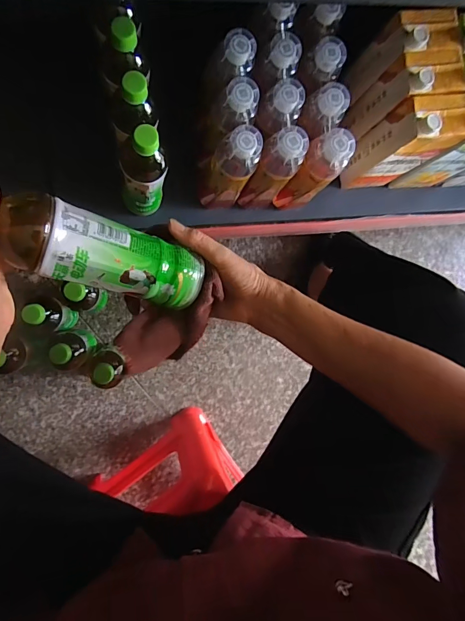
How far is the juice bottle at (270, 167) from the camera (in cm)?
58.6
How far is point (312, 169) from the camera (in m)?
0.558
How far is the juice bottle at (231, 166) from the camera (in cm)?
57.1
